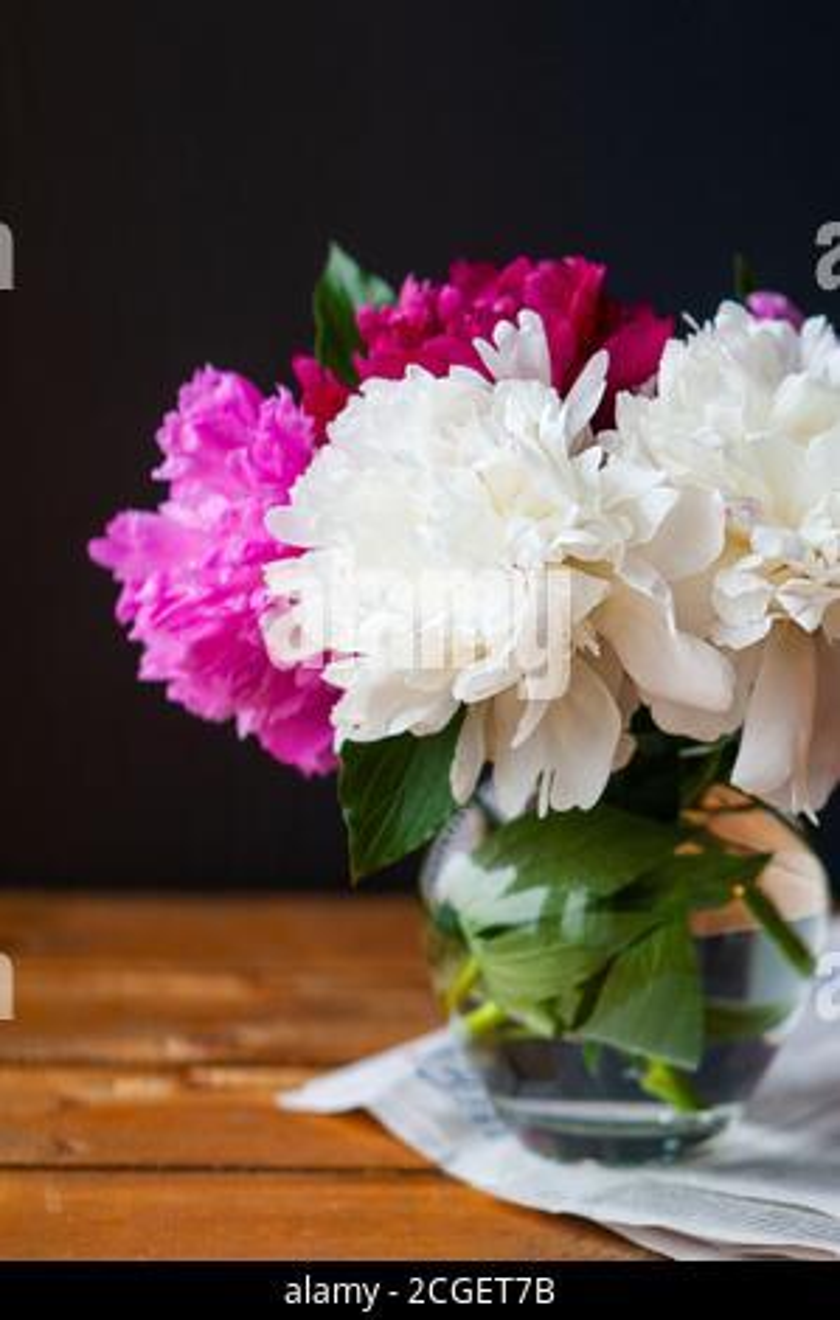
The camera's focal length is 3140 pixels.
Operator: how far away is the green leaf near (580, 849) from the camera in this shot
Robot: 120.0 cm
Operator: how far away is the clear glass vase near (571, 945) from the camera in this shot
Robot: 120.2 cm
Operator: how far away is the white peony near (493, 571) from the camera in this shot
Robot: 104.5 cm
Operator: how far away is the pink peony near (220, 565) from the camera in this shot
Robot: 112.8 cm
Operator: how far away is the peony petal near (779, 720) from the camera in this shot
Robot: 108.6 cm
Operator: How much length does the pink peony near (220, 565) have?
Robot: 13.4 cm
Operator: What's the clear glass vase near (571, 945)'s width?
Robot: 14.4 cm
Operator: the white peony near (493, 571), width
Robot: 15.0 cm
